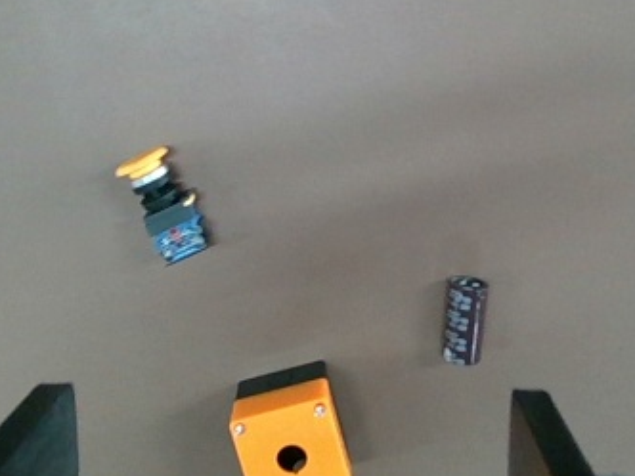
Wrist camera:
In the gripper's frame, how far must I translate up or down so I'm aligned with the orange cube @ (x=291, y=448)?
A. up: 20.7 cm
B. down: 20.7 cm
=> B
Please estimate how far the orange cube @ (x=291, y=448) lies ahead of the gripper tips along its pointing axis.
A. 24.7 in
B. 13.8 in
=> B
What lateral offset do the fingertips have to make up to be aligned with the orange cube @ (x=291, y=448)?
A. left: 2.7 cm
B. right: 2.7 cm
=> A
